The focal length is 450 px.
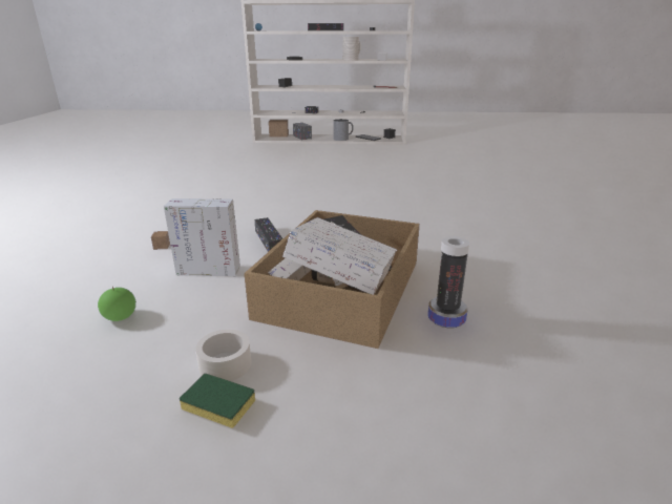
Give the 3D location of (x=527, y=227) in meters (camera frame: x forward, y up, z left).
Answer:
(1.486, 0.081, -0.629)

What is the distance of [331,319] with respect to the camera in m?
0.933

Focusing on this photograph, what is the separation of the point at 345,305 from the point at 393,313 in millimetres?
167

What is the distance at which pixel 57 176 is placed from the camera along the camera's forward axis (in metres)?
2.012

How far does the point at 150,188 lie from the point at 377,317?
134.5 cm

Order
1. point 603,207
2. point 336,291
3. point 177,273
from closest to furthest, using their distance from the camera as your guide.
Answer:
point 336,291, point 177,273, point 603,207

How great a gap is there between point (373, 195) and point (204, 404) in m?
1.183

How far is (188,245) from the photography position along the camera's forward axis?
45.66 inches

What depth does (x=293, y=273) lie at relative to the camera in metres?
0.999

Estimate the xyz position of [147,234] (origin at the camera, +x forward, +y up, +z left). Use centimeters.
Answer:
(144.1, 5.5, 60.0)

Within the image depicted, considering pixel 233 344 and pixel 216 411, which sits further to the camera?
pixel 233 344

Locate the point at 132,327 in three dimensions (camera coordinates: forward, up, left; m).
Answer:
(0.993, -0.165, 0.446)

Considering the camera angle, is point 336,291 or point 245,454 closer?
point 245,454

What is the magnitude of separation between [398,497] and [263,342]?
421mm

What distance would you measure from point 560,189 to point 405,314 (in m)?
1.166

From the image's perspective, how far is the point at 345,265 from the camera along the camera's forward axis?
90.2 centimetres

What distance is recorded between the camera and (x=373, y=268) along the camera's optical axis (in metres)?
0.888

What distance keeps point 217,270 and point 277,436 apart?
56.8 cm

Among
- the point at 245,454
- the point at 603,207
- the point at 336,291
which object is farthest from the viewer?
the point at 603,207

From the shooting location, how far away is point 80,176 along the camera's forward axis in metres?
2.011

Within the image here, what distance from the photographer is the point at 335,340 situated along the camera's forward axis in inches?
37.30

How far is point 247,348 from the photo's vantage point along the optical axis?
33.48 inches

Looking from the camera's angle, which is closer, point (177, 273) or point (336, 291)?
point (336, 291)
